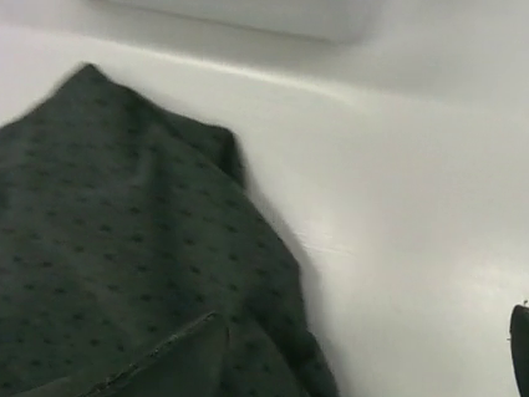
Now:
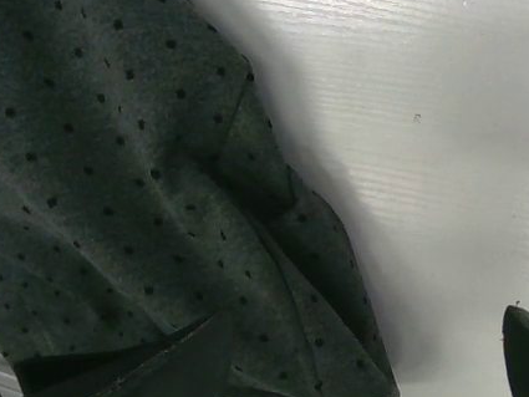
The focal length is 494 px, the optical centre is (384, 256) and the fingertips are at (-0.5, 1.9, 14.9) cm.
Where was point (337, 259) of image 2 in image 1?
out of view
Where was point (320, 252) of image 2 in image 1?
[325, 393]
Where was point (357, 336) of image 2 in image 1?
out of view
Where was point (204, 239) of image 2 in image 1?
[252, 371]
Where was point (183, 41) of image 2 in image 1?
[268, 245]
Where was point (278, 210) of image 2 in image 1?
[303, 357]
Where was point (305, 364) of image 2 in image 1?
out of view
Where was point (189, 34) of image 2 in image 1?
[273, 243]
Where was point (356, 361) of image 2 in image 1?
out of view
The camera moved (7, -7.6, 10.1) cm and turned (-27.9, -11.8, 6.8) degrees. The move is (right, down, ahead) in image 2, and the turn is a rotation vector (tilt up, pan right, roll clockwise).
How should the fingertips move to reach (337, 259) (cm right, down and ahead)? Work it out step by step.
Match in image 1: out of view, so can't triangulate
Depth ~ 26.0 cm
Right of the camera = (x - centre x) * depth / focal length = (337 - 384) * 26.0 / 494 = -2.5 cm
Down from the camera = (y - centre y) * depth / focal length = (259 - 256) * 26.0 / 494 = 0.2 cm
Offset = (right, down, depth) - fingertips = (-2.5, 0.2, 26.0) - (-0.5, 1.9, 14.9) = (-2.0, -1.7, 11.1) cm
Between the fingers? no
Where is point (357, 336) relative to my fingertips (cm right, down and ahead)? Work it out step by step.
Match in image 1: out of view, so can't triangulate
Depth ~ 26.8 cm
Right of the camera = (x - centre x) * depth / focal length = (357 - 384) * 26.8 / 494 = -1.5 cm
Down from the camera = (y - centre y) * depth / focal length = (336 - 256) * 26.8 / 494 = 4.3 cm
Offset = (right, down, depth) - fingertips = (-1.5, 4.3, 26.8) - (-0.5, 1.9, 14.9) = (-1.0, 2.4, 11.9) cm
Between the fingers? no
